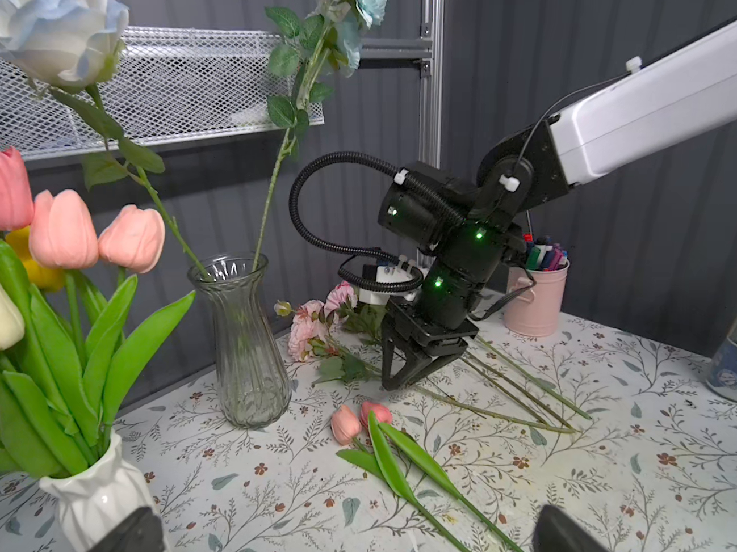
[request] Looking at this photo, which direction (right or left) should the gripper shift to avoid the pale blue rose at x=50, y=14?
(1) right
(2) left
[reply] 1
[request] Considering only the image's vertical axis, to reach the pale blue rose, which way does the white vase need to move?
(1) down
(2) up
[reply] 2
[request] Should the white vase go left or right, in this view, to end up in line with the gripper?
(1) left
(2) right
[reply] 2
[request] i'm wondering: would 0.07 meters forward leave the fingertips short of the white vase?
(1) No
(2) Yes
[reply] 2
